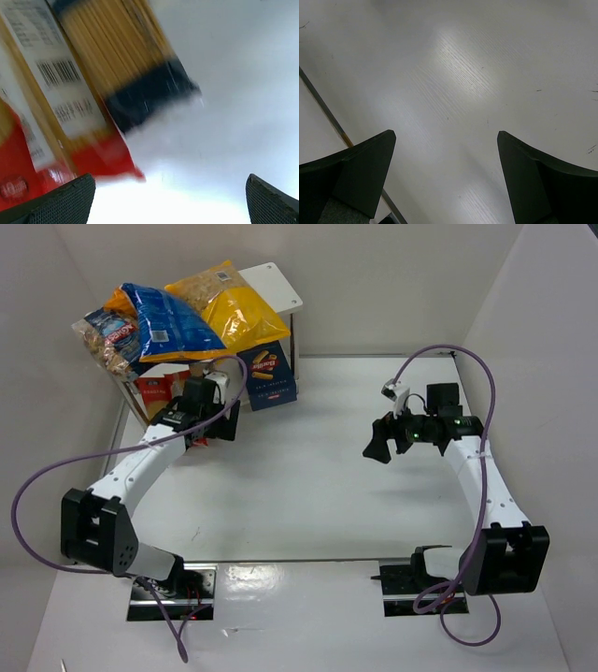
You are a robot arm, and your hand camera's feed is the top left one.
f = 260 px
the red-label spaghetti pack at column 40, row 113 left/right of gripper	left
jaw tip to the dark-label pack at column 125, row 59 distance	3.7 inches
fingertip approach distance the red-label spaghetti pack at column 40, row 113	2.1 inches
